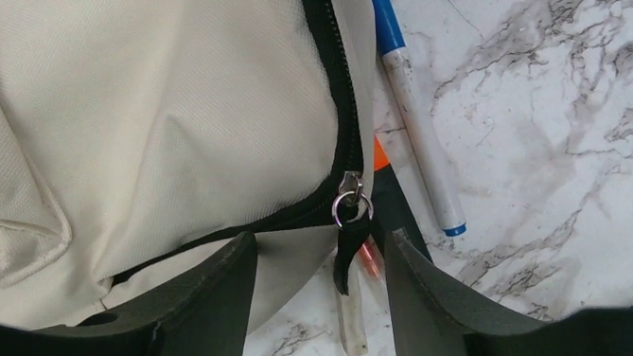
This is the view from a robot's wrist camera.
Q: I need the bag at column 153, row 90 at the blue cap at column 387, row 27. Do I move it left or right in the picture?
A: Right
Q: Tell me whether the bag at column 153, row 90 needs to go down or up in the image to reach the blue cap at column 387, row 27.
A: Up
